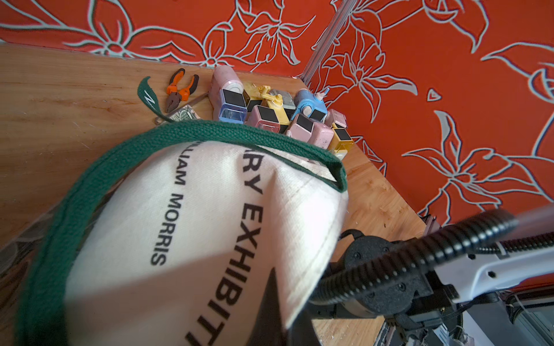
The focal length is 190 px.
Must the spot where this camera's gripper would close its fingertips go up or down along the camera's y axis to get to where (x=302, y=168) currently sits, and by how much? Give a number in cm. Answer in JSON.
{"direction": "up", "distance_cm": 5.0}

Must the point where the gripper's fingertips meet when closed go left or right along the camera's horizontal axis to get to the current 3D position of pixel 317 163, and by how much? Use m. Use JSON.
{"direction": "right", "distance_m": 0.026}

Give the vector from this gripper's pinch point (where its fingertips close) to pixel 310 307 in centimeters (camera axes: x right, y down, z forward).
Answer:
(3.5, 10.5, 13.5)

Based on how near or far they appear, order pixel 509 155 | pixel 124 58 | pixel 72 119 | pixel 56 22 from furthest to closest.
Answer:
1. pixel 509 155
2. pixel 124 58
3. pixel 56 22
4. pixel 72 119

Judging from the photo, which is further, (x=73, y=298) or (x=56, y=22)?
(x=56, y=22)

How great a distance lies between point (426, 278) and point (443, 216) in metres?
0.636

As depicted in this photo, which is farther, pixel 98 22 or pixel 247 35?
pixel 247 35

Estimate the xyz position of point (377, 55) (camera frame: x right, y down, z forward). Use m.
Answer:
(0.345, -0.372, 0.686)

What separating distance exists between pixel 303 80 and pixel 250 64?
0.306 m

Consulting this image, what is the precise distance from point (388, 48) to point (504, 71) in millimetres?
302

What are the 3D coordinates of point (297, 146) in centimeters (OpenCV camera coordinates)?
(1.3, -1.4, 13.8)

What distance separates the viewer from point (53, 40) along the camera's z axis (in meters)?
0.374

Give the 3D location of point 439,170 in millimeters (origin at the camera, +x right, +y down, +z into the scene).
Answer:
(521, 9, 633)

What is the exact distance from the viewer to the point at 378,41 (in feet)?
2.214

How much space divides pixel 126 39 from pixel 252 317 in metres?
0.588

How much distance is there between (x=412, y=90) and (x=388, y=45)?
16.8 cm

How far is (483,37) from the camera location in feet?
1.659

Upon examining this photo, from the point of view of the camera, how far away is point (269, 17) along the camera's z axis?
0.595 metres

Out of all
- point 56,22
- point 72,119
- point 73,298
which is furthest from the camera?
point 56,22

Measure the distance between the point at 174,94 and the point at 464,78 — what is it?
0.766m

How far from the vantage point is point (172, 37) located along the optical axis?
488 mm

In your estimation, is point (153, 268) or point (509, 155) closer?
point (153, 268)

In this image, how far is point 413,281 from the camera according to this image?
0.568 feet

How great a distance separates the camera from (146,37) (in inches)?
18.00

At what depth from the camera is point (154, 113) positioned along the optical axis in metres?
0.380

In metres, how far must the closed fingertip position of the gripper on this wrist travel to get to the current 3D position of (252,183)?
0.052

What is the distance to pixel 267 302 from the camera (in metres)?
0.073
